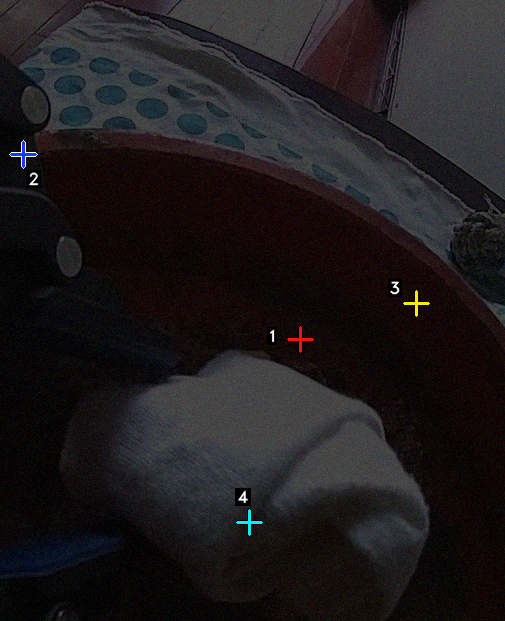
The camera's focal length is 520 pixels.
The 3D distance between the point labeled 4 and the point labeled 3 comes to 10 cm.
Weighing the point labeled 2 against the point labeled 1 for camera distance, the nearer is the point labeled 2.
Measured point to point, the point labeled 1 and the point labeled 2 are 11 cm apart.
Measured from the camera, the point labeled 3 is 17 cm away.
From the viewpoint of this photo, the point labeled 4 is 10 cm away.
